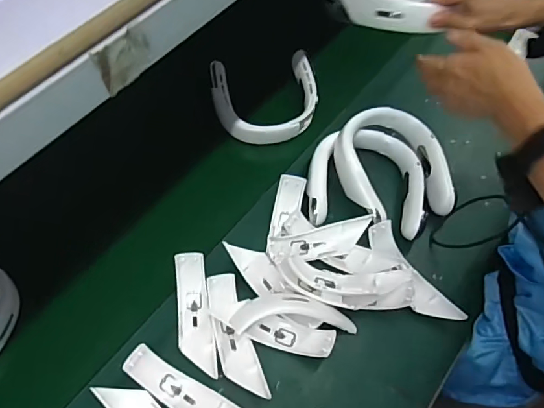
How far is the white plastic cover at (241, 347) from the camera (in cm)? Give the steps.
Edges: (213, 275), (250, 392)
Physical size ≈ 17.3 cm
Size in the image = √((250 − 213)² + (392 − 275)²) = 123 px
Focal length ≈ 440 px
Depth = focal length × physical size / size in the image = 440 × 17.3 / 123 = 61.9 cm
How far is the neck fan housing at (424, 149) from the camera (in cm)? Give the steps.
Edges: (334, 163), (447, 163)
Physical size ≈ 18.7 cm
Size in the image = 447 − 334 = 113 px
Depth = focal length × physical size / size in the image = 440 × 18.7 / 113 = 72.8 cm
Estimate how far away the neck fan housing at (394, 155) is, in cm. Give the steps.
Edges: (306, 187), (424, 186)
Physical size ≈ 20.0 cm
Size in the image = √((424 − 306)² + (187 − 186)²) = 118 px
Depth = focal length × physical size / size in the image = 440 × 20.0 / 118 = 74.6 cm
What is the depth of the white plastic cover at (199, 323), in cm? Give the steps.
Edges: (187, 252), (203, 372)
Physical size ≈ 17.6 cm
Size in the image = √((203 − 187)² + (372 − 252)²) = 121 px
Depth = focal length × physical size / size in the image = 440 × 17.6 / 121 = 64.0 cm
